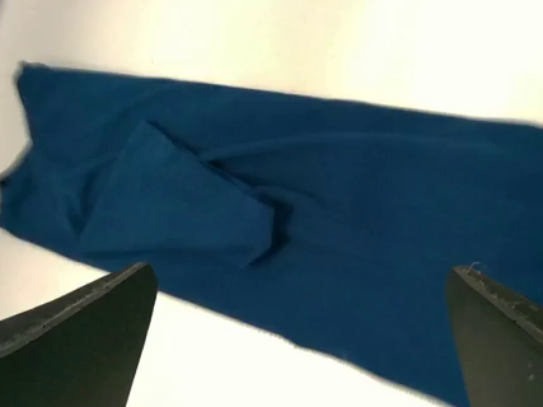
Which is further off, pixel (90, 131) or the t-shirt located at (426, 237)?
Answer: Pixel (90, 131) is further away.
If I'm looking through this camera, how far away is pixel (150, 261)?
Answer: Roughly 444 millimeters.
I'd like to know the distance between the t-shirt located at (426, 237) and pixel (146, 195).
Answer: Straight line: 243 millimeters.
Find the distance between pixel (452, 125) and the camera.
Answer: Looks like 358 millimeters.
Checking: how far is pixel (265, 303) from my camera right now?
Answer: That's 397 millimeters.
